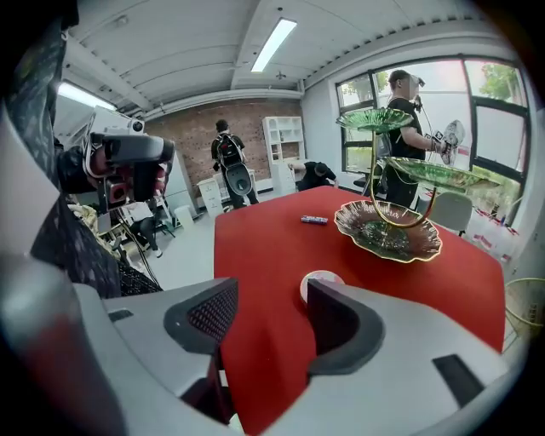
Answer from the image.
[request] At what distance from the camera does the disc located at x=318, y=275 appear?
[reply] roughly 7.5 inches
[request] quick check: point x=295, y=195 or point x=353, y=179 closer to cam?
[reply] point x=295, y=195
[request] The disc located at x=318, y=275 from point x=377, y=215, distance?
[reply] roughly 10.3 inches
[request] Please compare point x=248, y=157 and point x=340, y=201 and say which is nearer to the camera.
[reply] point x=340, y=201
[request] depth of point x=377, y=215
[reply] roughly 11.7 inches
[request] Which is nearer in depth, point x=321, y=157 or point x=319, y=255?
[reply] point x=319, y=255
[request] Please give distance of point x=295, y=195 from point x=321, y=157.
[reply] roughly 126.2 inches
[request] Distance, point x=248, y=157 to point x=353, y=179?
[reply] roughly 102.9 inches
